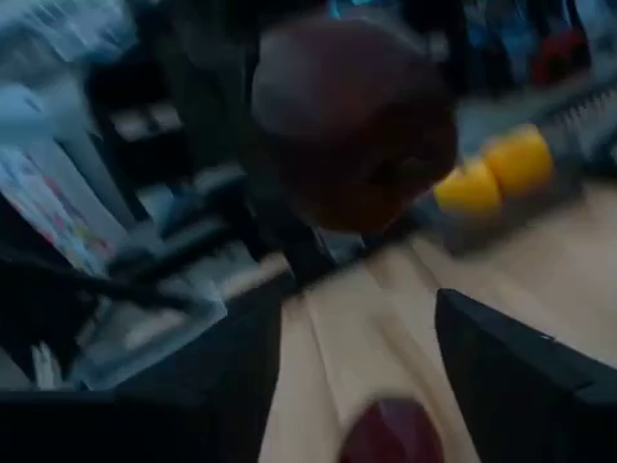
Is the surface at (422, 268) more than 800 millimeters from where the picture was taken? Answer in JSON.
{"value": false}
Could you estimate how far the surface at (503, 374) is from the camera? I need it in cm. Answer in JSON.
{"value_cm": 7.3}
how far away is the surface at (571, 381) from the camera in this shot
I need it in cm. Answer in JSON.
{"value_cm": 5.9}
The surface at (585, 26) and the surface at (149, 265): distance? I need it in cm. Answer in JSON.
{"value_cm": 460.9}
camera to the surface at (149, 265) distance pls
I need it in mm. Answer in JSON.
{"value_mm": 895}
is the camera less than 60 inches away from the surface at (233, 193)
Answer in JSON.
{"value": true}
